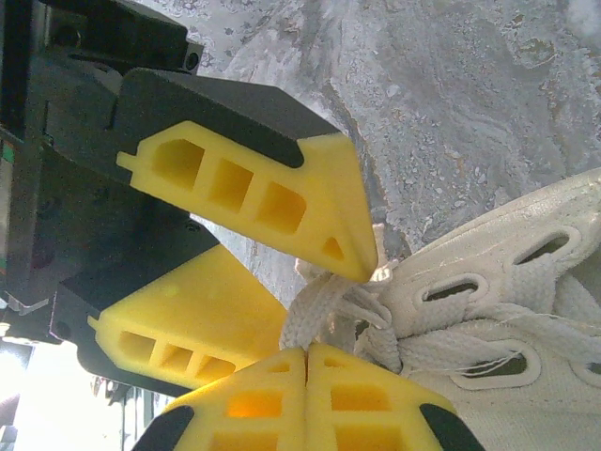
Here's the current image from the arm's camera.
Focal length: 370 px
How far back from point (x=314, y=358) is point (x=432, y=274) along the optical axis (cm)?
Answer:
4.7 centimetres.
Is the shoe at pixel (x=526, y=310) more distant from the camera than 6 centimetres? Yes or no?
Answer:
Yes.
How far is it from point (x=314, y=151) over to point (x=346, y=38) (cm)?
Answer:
31.5 centimetres.
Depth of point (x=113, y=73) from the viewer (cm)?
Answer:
7.8 centimetres.
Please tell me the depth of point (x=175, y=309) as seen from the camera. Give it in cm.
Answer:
10.8 centimetres.
